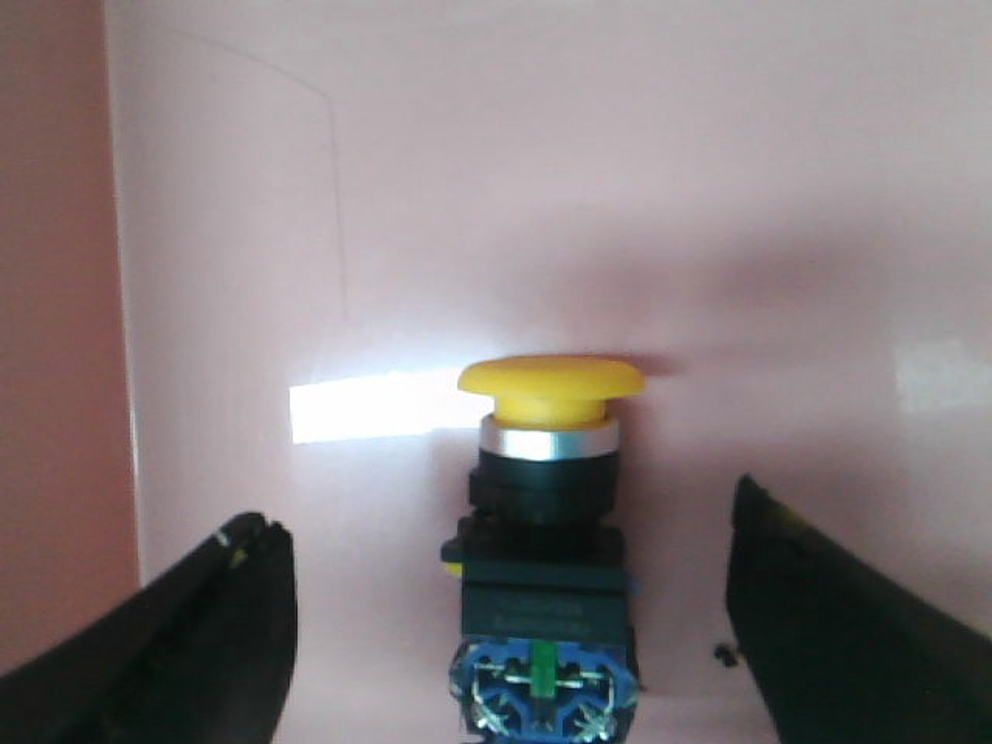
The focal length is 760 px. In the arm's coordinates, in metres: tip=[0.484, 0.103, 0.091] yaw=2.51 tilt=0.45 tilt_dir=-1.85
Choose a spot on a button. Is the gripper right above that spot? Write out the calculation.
Button: at (543, 543)
Going straight down, the gripper lands at: (540, 524)
Error right in the image ≈ 0.000 m
Error up in the image ≈ -0.004 m
Image right, in the arm's axes = (cos(yaw), sin(yaw)) = (cos(2.51), sin(2.51)) = (-0.807, 0.590)
Image up, in the arm's axes = (-sin(yaw), cos(yaw)) = (-0.590, -0.807)
Move = error right × image right + error up × image up = 0.000 × (-0.807, 0.590) + (-0.004) × (-0.590, -0.807) = (0.002, 0.003) m
Goal = tip + move = (0.484, 0.103) + (0.002, 0.003) = (0.486, 0.106) m
Length of the move = √(0.002² + 0.003²) = 0.004 m
Lined up (within 0.02 m)? 0.004 < 0.02, so yes
